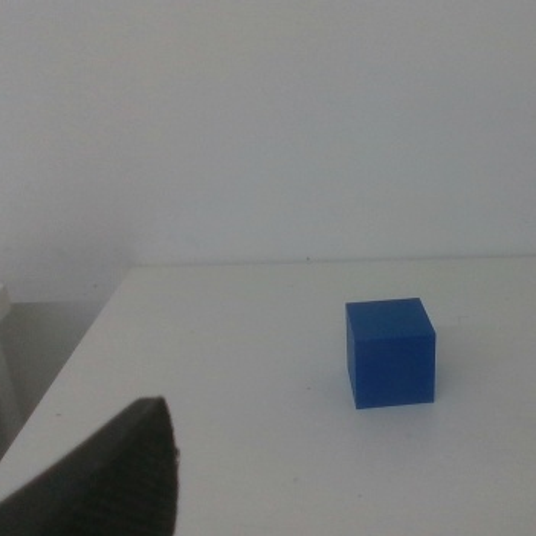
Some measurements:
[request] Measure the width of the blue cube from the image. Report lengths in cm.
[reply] 5.7 centimetres.
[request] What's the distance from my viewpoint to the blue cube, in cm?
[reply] 45.3 centimetres.
